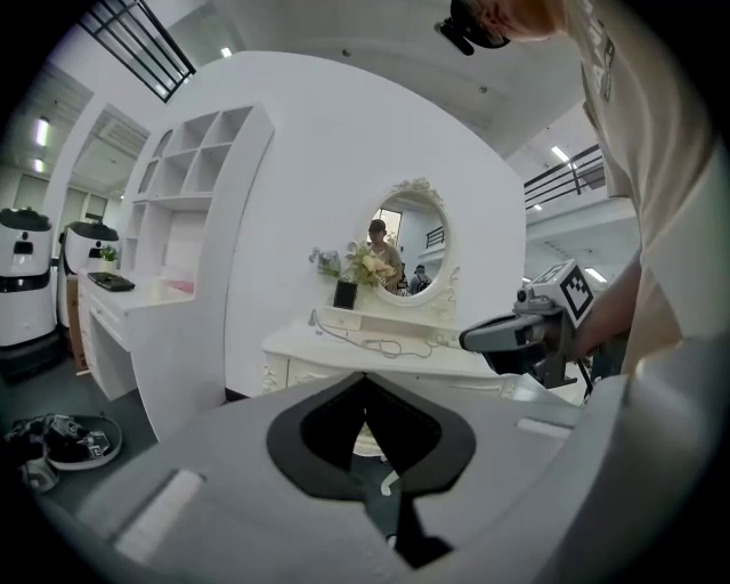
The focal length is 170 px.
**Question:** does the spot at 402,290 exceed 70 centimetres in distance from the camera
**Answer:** Yes.

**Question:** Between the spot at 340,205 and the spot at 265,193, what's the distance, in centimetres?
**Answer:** 47.8 centimetres.

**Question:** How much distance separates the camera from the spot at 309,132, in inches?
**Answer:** 34.1 inches.

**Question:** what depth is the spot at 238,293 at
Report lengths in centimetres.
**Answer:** 89.0 centimetres.

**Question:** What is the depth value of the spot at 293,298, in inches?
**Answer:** 35.6 inches.

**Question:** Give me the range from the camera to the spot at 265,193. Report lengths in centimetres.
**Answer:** 87.2 centimetres.

